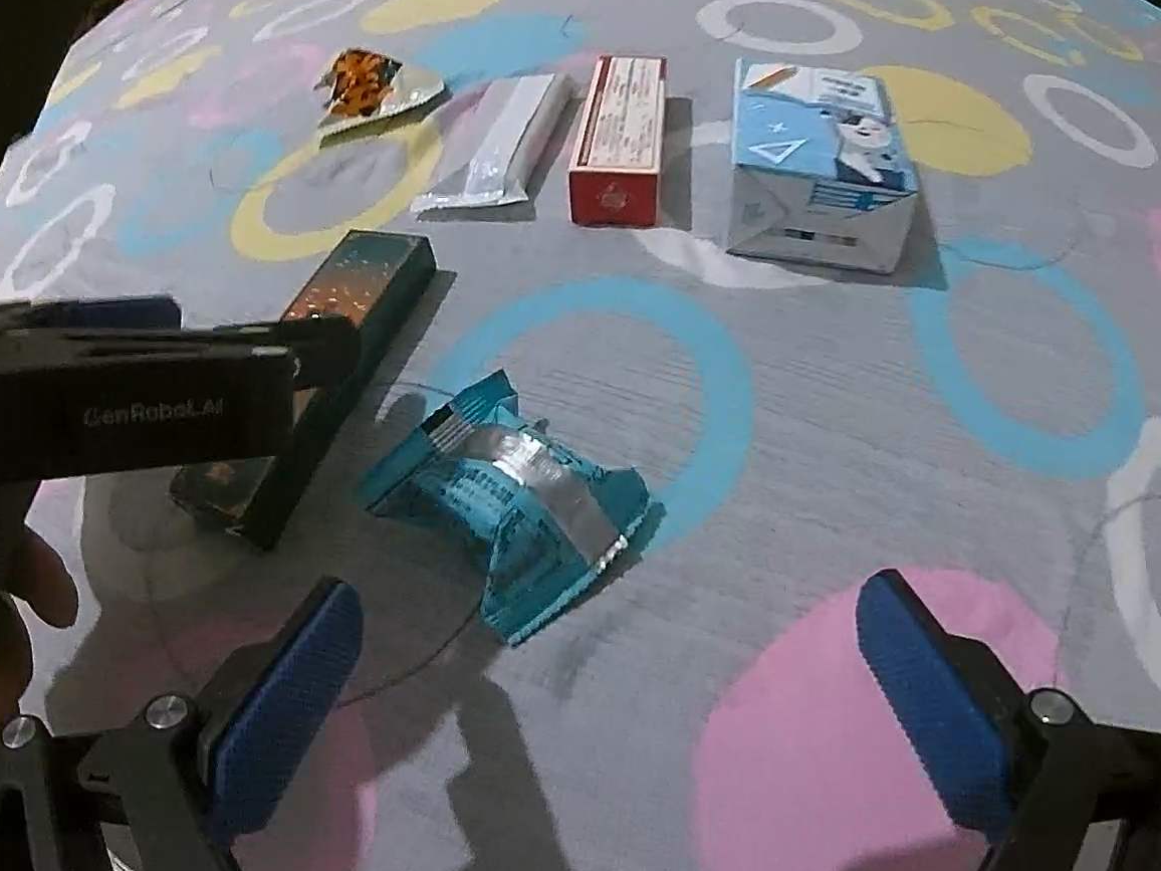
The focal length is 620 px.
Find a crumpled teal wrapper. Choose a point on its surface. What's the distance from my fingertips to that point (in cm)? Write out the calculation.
Where the fingertips would meet: pixel (620, 581), depth ≈ 12.9 cm
Crumpled teal wrapper: pixel (513, 497), depth ≈ 13.4 cm
Forward = object depth - fingertip depth = 13.4 - 12.9 = 0.5 cm
Right of the fingertips ≈ -2.3 cm
Down from the fingertips ≈ -1.7 cm
Distance = √(forward² + right² + down²) = √(0.5² + (-2.3)² + (-1.7)²) = 2.9 cm
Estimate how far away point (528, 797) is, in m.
0.12
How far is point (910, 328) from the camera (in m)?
0.19
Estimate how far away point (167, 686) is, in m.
0.13
